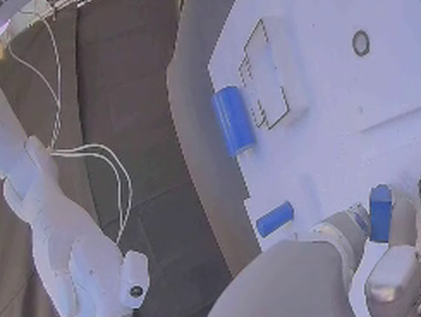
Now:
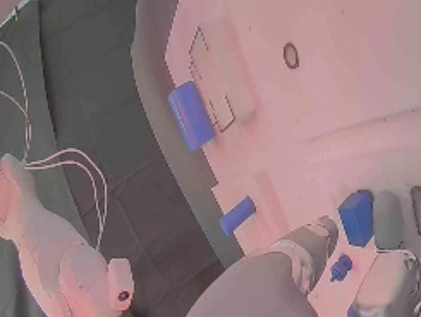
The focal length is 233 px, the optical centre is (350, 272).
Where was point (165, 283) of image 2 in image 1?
[179, 308]
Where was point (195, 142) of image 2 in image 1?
[234, 145]
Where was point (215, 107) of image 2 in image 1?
[265, 105]
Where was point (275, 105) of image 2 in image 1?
[334, 97]
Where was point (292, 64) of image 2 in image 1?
[362, 51]
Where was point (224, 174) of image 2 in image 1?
[259, 183]
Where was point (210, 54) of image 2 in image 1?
[268, 44]
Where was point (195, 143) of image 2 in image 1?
[234, 147]
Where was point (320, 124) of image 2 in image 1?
[387, 109]
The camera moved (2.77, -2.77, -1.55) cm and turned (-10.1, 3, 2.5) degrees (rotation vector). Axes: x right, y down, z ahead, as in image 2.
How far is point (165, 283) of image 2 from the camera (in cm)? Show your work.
Match in image 1: (179, 308)
Lens distortion: too large to triangulate
Estimated depth ≈ 86.1 cm
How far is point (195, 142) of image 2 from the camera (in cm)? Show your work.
Match in image 1: (234, 145)
Lens distortion: too large to triangulate
Estimated depth ≈ 20.3 cm
